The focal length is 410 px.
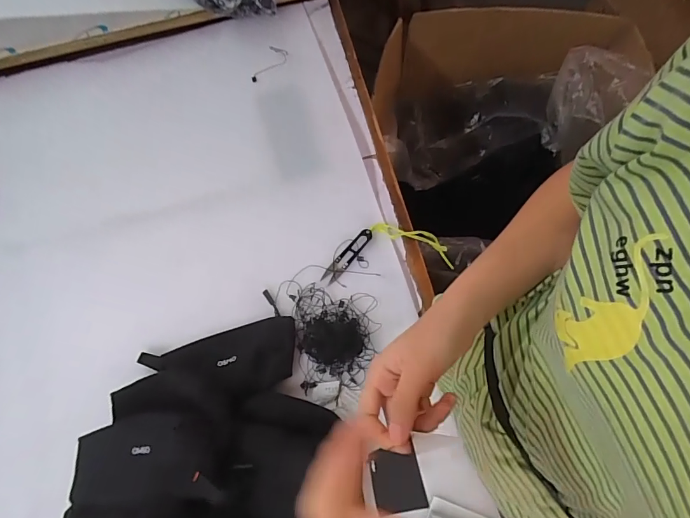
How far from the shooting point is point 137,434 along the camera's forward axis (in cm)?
47.4

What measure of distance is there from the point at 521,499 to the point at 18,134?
2.920ft

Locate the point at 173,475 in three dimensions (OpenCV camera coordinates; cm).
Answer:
(-18.4, 23.1, 43.8)

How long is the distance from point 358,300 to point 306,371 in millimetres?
123

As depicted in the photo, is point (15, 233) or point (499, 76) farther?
point (499, 76)

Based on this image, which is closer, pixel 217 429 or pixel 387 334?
pixel 217 429

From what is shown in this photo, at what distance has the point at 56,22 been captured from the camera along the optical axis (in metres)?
0.671

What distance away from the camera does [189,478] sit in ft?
1.398

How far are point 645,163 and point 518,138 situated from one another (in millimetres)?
1037

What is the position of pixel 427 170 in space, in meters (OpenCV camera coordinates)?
(0.214, -0.230, 1.059)

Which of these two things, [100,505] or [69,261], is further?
[69,261]

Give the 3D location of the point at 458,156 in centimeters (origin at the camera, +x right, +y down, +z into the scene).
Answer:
(31.8, -28.7, 114.9)

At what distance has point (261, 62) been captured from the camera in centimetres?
68.8

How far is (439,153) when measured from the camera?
112.7cm

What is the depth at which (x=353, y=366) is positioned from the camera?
0.570m

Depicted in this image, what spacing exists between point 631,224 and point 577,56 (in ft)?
2.898

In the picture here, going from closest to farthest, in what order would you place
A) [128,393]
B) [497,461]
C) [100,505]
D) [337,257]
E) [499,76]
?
[497,461]
[100,505]
[128,393]
[337,257]
[499,76]

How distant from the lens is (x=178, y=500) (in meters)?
0.424

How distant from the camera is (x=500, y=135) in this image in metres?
1.125

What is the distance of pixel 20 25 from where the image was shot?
2.209 feet

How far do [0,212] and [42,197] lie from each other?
0.214 ft

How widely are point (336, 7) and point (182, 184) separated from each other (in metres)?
0.411

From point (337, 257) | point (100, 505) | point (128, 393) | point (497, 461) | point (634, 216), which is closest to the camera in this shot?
point (634, 216)
